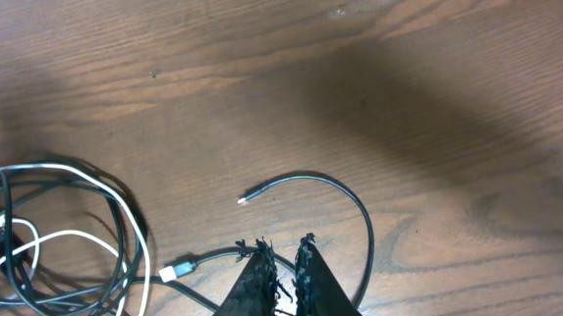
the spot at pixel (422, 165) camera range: 301 mm
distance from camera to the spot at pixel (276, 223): 300 mm
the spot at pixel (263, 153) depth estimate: 316 mm
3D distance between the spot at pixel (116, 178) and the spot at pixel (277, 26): 232 mm
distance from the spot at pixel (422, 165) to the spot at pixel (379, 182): 43 mm
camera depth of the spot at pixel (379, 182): 301 mm
